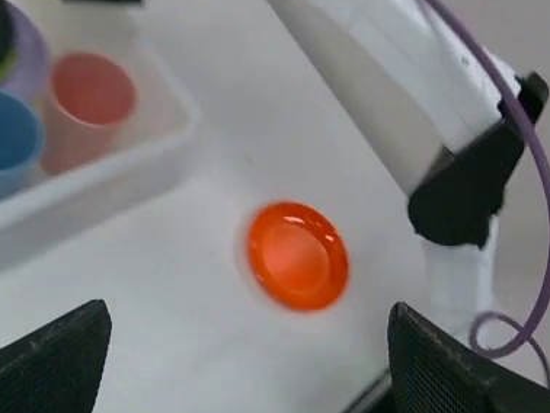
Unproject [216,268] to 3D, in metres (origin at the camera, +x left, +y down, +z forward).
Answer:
(0.070, 0.074, 0.673)

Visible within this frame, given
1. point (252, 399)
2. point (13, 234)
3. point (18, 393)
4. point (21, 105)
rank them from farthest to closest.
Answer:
point (252, 399) → point (13, 234) → point (21, 105) → point (18, 393)

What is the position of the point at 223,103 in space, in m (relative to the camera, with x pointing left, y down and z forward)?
(0.072, -0.141, 0.802)

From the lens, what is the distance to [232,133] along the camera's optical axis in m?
0.784

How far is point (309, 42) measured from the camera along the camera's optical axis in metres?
0.955

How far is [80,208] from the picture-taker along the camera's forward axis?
62.0 centimetres

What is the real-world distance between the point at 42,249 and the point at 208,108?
30.8 cm

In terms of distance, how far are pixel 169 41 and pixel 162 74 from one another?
218mm

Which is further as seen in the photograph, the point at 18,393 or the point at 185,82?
the point at 185,82

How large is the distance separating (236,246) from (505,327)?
468 mm

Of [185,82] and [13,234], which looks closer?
[13,234]

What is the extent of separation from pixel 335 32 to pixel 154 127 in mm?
423

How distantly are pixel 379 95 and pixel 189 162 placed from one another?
1.137ft

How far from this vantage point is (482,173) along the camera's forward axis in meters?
0.427

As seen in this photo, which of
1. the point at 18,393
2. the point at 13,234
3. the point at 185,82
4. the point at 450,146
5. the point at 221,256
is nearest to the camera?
the point at 18,393

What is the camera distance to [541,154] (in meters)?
0.414

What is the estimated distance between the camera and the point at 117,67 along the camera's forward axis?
22.66 inches

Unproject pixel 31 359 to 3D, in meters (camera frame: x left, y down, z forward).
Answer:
(0.044, 0.027, 0.099)

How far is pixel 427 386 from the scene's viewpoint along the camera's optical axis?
0.108 metres

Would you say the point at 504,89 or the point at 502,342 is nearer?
the point at 504,89

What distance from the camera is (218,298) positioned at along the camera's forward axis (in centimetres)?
65.6

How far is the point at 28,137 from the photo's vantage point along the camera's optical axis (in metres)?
0.502

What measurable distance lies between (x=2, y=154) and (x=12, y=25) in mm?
198
